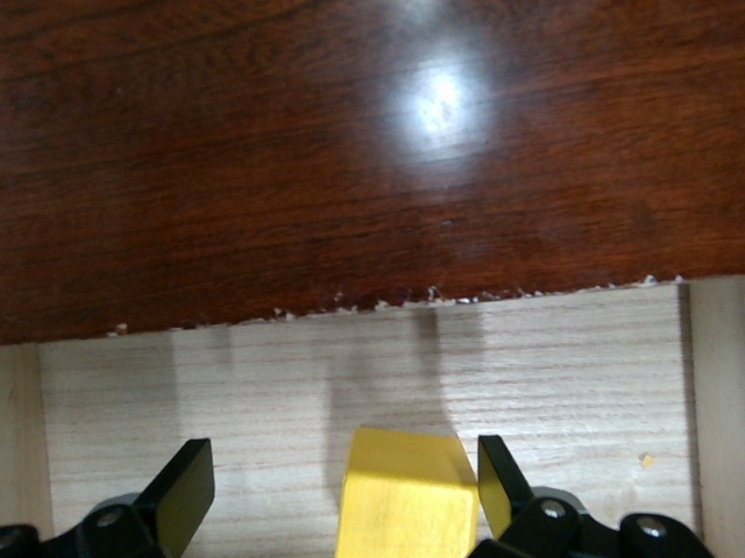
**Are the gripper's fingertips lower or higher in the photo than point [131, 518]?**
Higher

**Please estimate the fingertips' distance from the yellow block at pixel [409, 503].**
Approx. 30 mm

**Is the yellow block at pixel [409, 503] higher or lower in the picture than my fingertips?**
Lower

